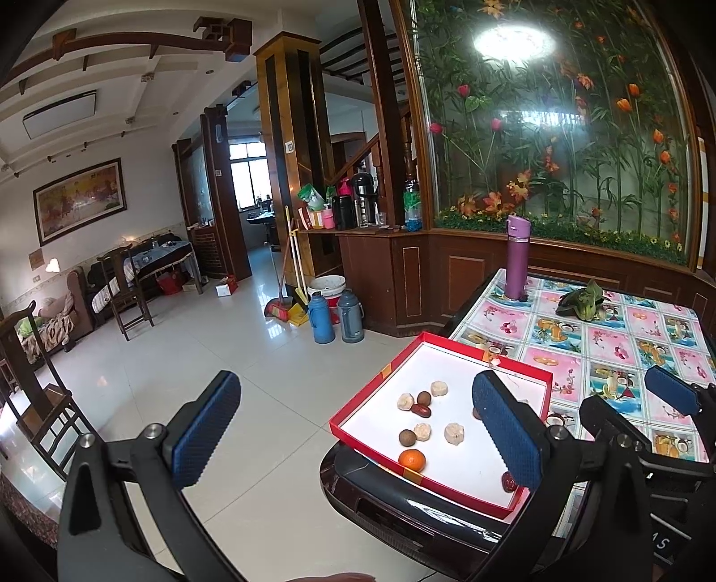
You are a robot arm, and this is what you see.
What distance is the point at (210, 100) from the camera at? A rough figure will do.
251 centimeters.
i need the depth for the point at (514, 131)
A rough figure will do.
111 centimeters.
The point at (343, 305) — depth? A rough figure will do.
184 centimeters.
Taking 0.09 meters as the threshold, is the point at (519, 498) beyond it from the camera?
Yes.
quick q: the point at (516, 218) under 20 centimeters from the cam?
No.
